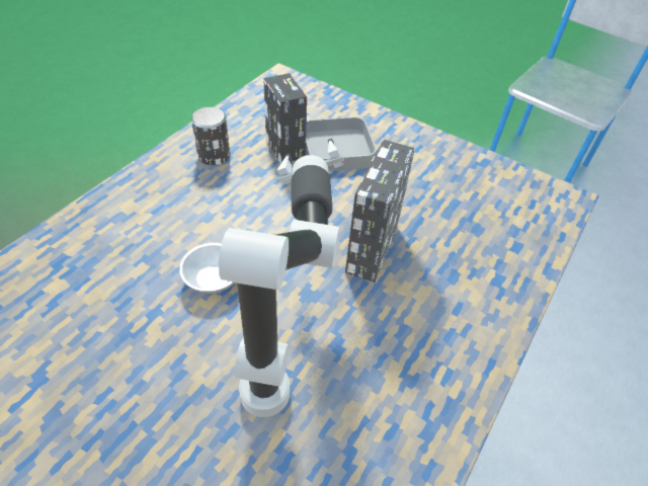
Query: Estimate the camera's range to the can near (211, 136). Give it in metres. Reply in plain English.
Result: The camera is 1.104 m from the can near (211, 136).
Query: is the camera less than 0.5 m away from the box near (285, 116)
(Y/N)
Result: N
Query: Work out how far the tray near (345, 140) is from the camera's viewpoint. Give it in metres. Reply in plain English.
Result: Estimated at 1.250 m.
